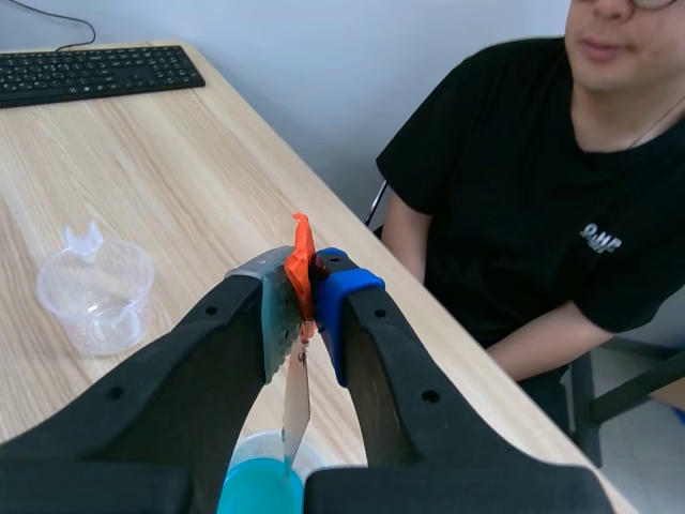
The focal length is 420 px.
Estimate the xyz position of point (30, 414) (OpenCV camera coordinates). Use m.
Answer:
(-0.284, 0.143, 0.368)

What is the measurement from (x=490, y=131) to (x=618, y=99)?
5.97 inches

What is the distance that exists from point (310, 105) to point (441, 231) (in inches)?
17.09

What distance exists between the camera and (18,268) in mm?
449

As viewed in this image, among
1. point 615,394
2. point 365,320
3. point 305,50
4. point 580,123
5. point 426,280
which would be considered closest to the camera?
point 365,320

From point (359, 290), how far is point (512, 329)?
706 mm

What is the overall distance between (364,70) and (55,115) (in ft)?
1.809

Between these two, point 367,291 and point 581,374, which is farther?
point 581,374

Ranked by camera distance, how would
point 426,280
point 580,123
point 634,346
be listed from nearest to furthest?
point 580,123 → point 426,280 → point 634,346

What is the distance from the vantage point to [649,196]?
20.34 inches

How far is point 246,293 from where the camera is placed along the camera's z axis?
9.6 centimetres

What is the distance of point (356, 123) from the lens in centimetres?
94.3

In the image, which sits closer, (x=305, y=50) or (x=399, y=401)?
(x=399, y=401)

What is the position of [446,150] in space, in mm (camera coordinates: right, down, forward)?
(143, -152, 609)

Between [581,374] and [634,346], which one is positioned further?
[634,346]

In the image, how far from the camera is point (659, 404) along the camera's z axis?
147.0 centimetres

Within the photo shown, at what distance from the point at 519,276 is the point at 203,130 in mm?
554

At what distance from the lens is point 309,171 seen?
681mm

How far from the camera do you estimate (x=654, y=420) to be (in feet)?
4.654

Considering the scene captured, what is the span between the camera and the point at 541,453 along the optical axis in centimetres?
47.7

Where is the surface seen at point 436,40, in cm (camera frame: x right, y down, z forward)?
(16.9, -41.4, 80.1)

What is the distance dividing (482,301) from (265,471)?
0.460 m

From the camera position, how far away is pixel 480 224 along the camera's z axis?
2.068ft
